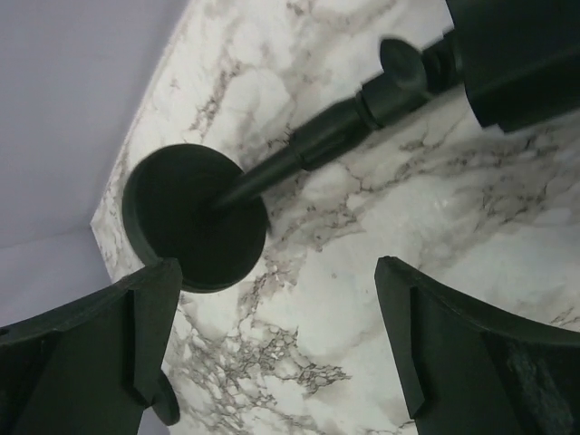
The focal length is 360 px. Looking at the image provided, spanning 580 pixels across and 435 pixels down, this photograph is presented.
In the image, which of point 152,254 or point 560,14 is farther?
point 152,254

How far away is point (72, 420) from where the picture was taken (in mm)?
76

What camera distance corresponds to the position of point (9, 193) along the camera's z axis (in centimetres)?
49.6

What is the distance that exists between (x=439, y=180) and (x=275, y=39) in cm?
14.7

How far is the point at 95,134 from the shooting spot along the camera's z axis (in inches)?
17.63

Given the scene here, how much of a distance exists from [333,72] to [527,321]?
0.580ft

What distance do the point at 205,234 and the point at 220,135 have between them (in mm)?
112

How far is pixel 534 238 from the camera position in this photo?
0.159 metres

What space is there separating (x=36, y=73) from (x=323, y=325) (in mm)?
336

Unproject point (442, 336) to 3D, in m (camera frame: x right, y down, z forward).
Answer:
(0.037, 0.028, 0.086)

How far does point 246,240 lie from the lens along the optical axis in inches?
10.34

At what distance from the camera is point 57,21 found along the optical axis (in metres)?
0.279

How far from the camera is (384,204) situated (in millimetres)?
211

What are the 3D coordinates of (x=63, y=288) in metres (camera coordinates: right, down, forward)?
(-0.447, 0.135, 0.689)

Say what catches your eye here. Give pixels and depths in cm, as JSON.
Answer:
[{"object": "marble table", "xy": [363, 299], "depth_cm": 24.0}, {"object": "black stand", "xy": [309, 144], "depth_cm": 17.4}]

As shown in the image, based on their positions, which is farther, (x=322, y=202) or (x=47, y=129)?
(x=47, y=129)

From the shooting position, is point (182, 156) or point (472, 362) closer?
point (472, 362)

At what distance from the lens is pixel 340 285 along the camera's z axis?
0.829 ft
